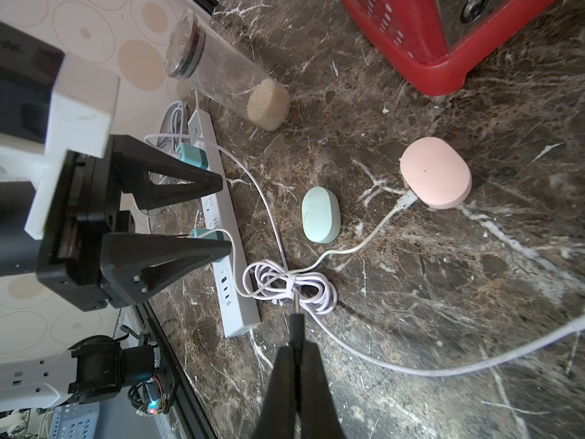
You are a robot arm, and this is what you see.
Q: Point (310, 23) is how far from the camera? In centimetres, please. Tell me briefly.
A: Point (310, 23) sits about 36.4 centimetres away.
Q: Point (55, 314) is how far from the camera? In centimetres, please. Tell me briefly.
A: Point (55, 314) sits about 64.7 centimetres away.
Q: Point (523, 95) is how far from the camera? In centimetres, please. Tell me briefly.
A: Point (523, 95) sits about 18.4 centimetres away.
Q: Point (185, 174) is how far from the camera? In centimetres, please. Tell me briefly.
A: Point (185, 174) sits about 20.4 centimetres away.
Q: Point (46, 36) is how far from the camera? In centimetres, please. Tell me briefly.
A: Point (46, 36) sits about 50.8 centimetres away.
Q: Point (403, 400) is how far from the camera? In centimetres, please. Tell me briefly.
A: Point (403, 400) sits about 20.9 centimetres away.
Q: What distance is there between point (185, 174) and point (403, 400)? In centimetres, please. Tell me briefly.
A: About 25.6 centimetres apart.
